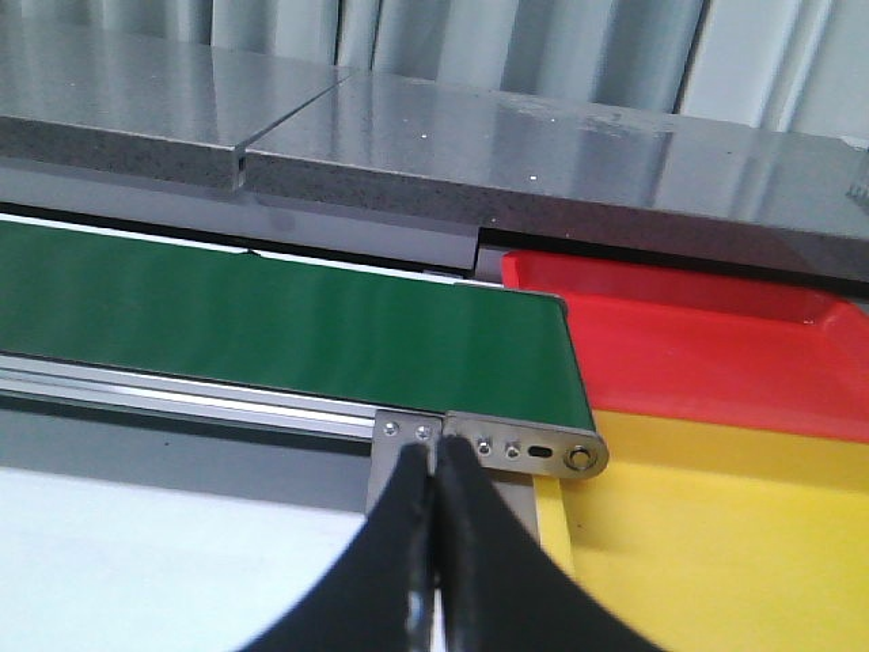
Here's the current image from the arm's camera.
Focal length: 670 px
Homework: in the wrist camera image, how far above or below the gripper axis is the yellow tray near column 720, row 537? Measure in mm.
down: 172 millimeters
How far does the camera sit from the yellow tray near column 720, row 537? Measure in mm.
approximately 366 millimeters
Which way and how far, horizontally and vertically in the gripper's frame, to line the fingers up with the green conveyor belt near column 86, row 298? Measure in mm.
left: 198 millimeters, then down: 56 millimeters
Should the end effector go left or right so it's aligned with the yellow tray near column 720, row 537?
right
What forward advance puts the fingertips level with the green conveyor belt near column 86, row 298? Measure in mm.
approximately 258 millimeters
